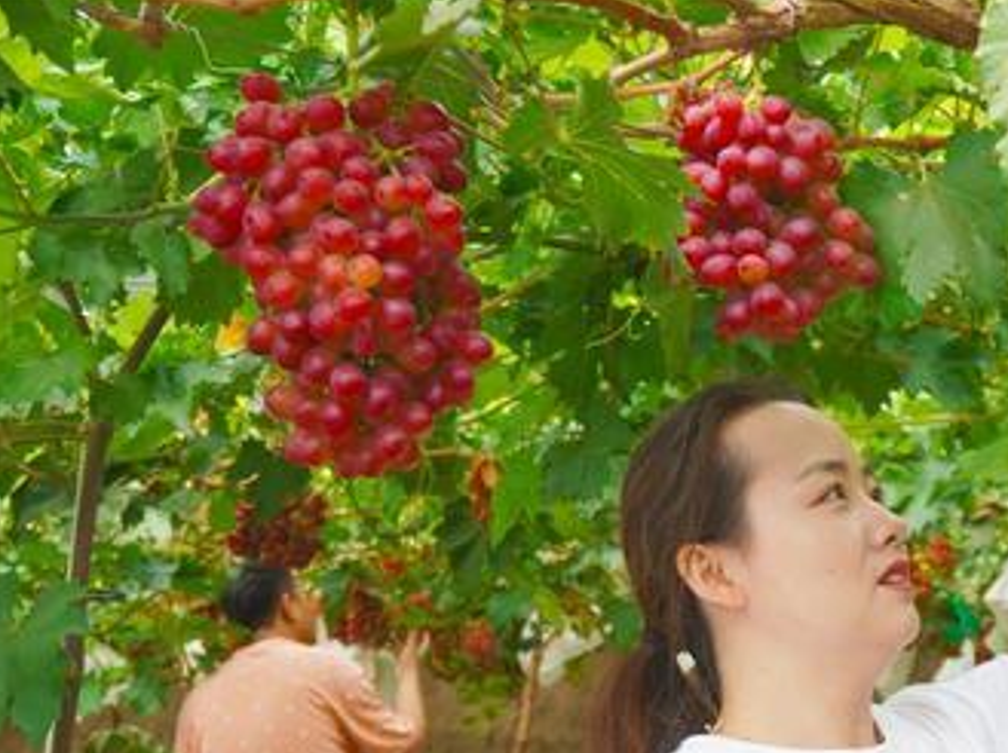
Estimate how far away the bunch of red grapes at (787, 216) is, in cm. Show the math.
Edge pixels: (774, 96), (774, 340)
True size ≈ 19.9 cm
Size in pixels = 340 − 96 = 244 px
Focal length ≈ 2180 px
Depth = focal length × true size ÷ size in pixels = 2180 × 19.9 ÷ 244 = 177.8 cm
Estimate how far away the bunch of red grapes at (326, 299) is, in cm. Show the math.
Edge pixels: (362, 90), (359, 476)
True size ≈ 29.5 cm
Size in pixels = √((362 − 359)² + (476 − 90)²) = 386 px
Depth = focal length × true size ÷ size in pixels = 2180 × 29.5 ÷ 386 = 166.6 cm
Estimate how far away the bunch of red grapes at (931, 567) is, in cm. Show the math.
Edge pixels: (933, 533), (933, 598)
True size ≈ 18.9 cm
Size in pixels = 598 − 533 = 65 px
Depth = focal length × true size ÷ size in pixels = 2180 × 18.9 ÷ 65 = 633.9 cm
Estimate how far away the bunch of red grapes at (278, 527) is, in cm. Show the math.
Edge pixels: (228, 534), (322, 534)
True size ≈ 23.1 cm
Size in pixels = 322 − 228 = 94 px
Depth = focal length × true size ÷ size in pixels = 2180 × 23.1 ÷ 94 = 535.7 cm
